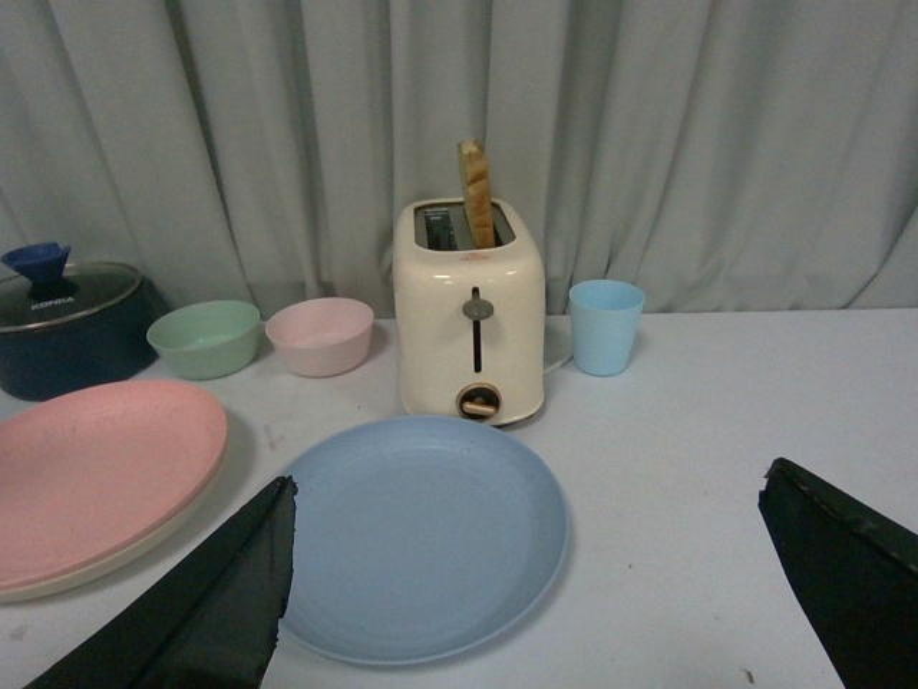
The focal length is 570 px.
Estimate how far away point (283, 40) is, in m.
0.542
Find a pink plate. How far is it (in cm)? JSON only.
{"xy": [106, 465], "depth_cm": 49.4}
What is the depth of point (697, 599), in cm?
37.2
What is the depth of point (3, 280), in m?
0.630
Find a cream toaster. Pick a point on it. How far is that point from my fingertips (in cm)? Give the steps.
Where the fingertips would meet: at (504, 479), depth ≈ 10.0 cm
Cream toaster: at (469, 305), depth ≈ 44.4 cm
Ahead = object depth − fingertip depth = 44.4 − 10.0 = 34.4 cm
Right of the fingertips ≈ 0.0 cm
Down from the fingertips ≈ -5.9 cm
Distance = √(ahead² + right² + down²) = √(34.4² + 0.0² + (-5.9)²) = 34.9 cm
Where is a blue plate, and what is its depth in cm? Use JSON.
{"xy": [432, 538], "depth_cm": 41.4}
